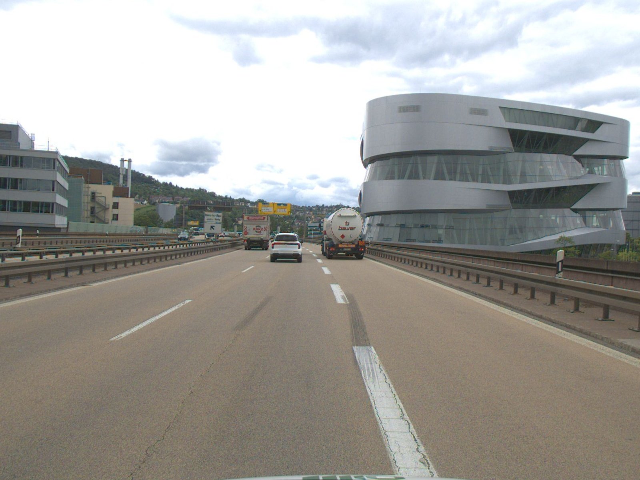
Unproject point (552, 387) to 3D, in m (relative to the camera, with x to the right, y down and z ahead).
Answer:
(2.44, 1.48, 6.80)

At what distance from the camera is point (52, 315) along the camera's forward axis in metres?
12.3

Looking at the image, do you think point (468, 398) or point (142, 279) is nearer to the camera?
point (468, 398)

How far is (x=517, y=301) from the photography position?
1529 centimetres

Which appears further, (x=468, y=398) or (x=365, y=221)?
(x=365, y=221)

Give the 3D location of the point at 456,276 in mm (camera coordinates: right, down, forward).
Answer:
(5194, 1331, 24656)

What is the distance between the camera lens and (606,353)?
8.88 metres

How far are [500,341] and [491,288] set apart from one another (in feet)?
31.4

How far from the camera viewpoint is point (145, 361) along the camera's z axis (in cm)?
791

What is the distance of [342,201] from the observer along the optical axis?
43319 millimetres

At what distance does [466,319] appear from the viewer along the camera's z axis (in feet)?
41.0

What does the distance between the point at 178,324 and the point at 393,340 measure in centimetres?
383

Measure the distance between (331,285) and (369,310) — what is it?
681cm

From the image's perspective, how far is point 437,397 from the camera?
640 cm

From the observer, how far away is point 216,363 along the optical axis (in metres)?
7.92

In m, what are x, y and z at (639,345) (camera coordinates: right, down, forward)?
(4.56, 1.43, 9.22)

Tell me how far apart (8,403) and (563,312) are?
10710 mm

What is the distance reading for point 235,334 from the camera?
10.3 metres

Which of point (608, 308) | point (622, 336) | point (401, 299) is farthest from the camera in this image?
point (401, 299)

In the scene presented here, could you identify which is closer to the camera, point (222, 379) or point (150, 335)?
point (222, 379)

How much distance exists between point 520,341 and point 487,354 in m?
1.35

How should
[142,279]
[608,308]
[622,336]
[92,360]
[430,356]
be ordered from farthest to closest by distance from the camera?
[142,279] > [608,308] > [622,336] > [430,356] > [92,360]

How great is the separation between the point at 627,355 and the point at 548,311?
14.6ft
